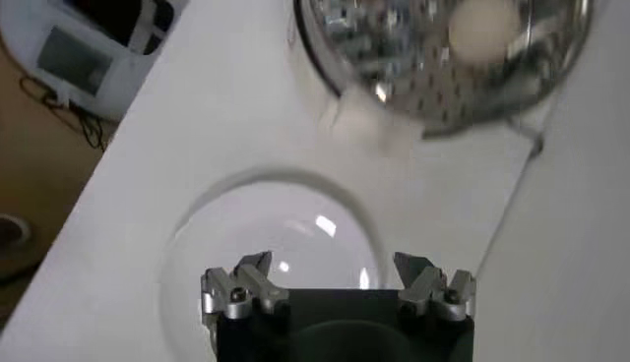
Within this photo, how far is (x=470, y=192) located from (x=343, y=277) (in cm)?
25.2

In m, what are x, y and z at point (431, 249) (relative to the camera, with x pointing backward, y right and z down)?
(-0.523, 0.184, 0.109)

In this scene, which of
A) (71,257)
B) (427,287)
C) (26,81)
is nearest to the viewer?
(427,287)

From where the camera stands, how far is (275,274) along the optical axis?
47.5 centimetres

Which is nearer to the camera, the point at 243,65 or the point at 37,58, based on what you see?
the point at 243,65

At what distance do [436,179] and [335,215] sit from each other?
182mm

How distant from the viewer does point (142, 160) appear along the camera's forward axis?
1.457 ft

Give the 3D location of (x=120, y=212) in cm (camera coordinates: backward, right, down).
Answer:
(-43.9, -27.2, 4.2)

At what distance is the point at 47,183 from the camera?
1068 millimetres

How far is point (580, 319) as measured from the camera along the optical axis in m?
0.532

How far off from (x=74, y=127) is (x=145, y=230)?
0.880 meters

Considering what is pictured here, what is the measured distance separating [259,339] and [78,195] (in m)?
1.236

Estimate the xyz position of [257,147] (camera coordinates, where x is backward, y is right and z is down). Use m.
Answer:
(-0.472, -0.090, -0.052)

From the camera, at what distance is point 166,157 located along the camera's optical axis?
1.476 ft

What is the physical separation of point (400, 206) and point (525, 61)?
25.7 cm

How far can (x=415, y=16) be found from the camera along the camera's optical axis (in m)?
0.354

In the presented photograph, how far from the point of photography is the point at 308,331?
0.133 meters

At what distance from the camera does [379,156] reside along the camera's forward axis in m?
0.504

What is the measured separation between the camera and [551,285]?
527mm

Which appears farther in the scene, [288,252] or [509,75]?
[288,252]

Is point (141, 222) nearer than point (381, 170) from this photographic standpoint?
Yes

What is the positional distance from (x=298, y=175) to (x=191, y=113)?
6.93 inches

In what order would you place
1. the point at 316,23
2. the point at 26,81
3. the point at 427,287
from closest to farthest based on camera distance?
the point at 427,287, the point at 316,23, the point at 26,81
